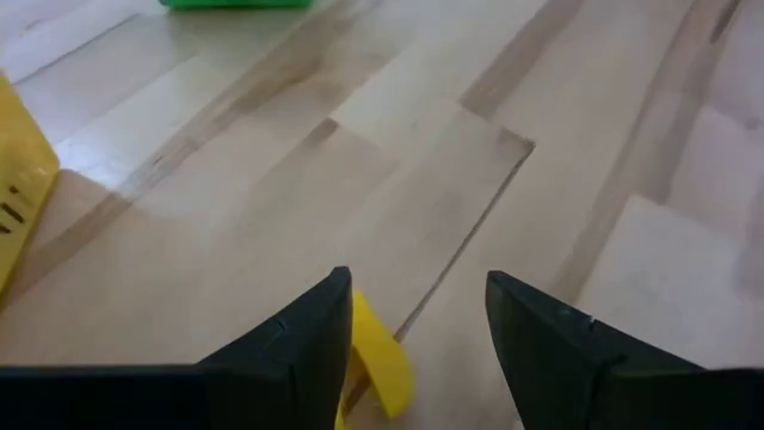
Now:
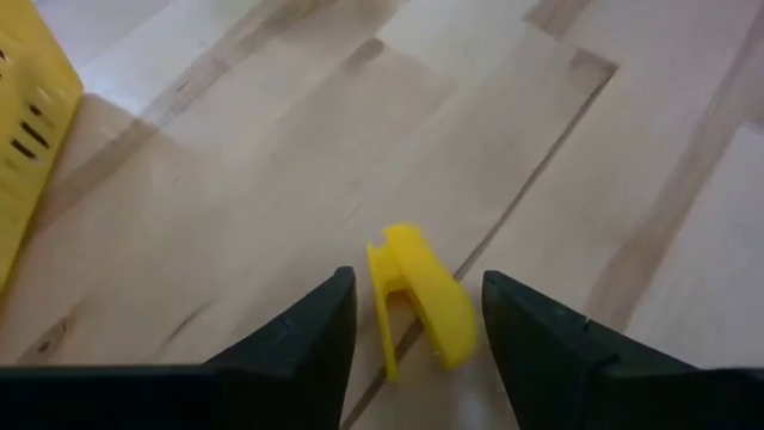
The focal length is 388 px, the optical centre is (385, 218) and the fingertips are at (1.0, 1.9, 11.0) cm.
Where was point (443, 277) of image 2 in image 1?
[385, 337]
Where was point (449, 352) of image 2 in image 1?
[389, 404]
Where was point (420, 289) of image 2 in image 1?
[365, 347]
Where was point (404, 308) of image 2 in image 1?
[354, 364]
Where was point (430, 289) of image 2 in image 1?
[373, 347]
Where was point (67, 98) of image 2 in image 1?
[44, 176]
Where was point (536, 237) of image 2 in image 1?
[467, 296]
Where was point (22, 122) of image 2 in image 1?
[2, 203]
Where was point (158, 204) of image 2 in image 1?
[132, 271]
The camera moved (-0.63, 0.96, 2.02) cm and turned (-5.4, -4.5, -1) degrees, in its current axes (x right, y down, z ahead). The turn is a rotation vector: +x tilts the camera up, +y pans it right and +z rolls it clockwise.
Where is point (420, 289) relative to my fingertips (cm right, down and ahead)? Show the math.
Match in image 1: (365, 347)
Lens distortion: small
With the camera's turn undone = (365, 347) rotated by (5.4, 4.5, 1) degrees = (394, 307)
Disparity in x = 394 - 420 = -26 px
Pixels from centre = 394 - 385 = 9 px
Depth = (focal length * move right - pixels from centre * move ahead) / disparity = (388 * (-0.63) - 9 * 2.02) / (-26) = (-244.44 - 18.18) / (-26) = -262.62 / (-26) = 10.1 cm
Right of the camera = (x - centre x) * depth / focal length = (420 - 385) * 10.1 / 388 = 0.9 cm
Down from the camera = (y - centre y) * depth / focal length = (289 - 218) * 10.1 / 388 = 1.8 cm
Offset = (right, down, depth) - fingertips = (0.9, 1.8, 10.1) - (1.0, 1.9, 11.0) = (-0.1, -0.1, -0.9) cm
Between the fingers? yes
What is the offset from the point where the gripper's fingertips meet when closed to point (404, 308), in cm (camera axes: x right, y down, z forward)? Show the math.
Match in image 1: (354, 364)
Lens distortion: small
With the camera's turn undone = (354, 364) rotated by (5.4, 4.5, 1) degrees = (383, 323)
Disparity in x = 383 - 404 = -21 px
Pixels from centre = 383 - 385 = -2 px
Depth = (focal length * move right - pixels from centre * move ahead) / disparity = (388 * (-0.63) - (-2) * 2.02) / (-21) = (-244.44 - (-4.04)) / (-21) = -240.4 / (-21) = 11.4 cm
Right of the camera = (x - centre x) * depth / focal length = (404 - 385) * 11.4 / 388 = 0.6 cm
Down from the camera = (y - centre y) * depth / focal length = (308 - 218) * 11.4 / 388 = 2.6 cm
Offset = (right, down, depth) - fingertips = (0.6, 2.6, 11.4) - (1.0, 1.9, 11.0) = (-0.4, 0.7, 0.4) cm
Between the fingers? yes
